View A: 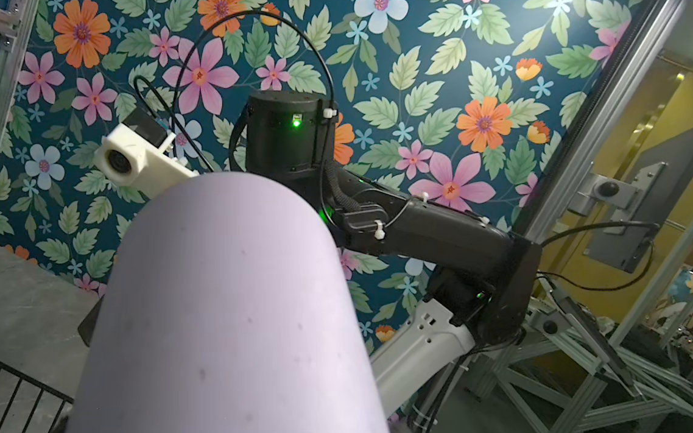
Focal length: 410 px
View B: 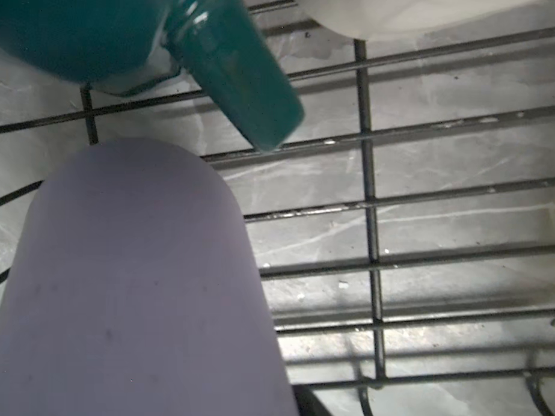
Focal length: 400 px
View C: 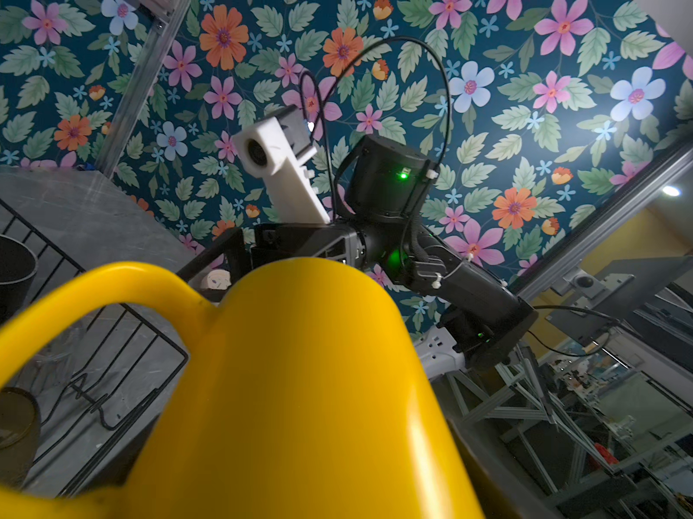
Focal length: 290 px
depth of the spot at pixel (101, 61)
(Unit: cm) 55.5 cm
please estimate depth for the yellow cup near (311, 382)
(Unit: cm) 6.1 cm
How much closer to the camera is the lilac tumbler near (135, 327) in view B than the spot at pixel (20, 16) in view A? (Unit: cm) 57.3 cm
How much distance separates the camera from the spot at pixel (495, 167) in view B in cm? 21.3 cm
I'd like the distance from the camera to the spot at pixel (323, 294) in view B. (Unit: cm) 21.5 cm
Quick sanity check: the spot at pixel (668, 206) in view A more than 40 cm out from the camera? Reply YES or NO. YES
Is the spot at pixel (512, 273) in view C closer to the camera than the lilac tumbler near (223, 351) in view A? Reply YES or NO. NO
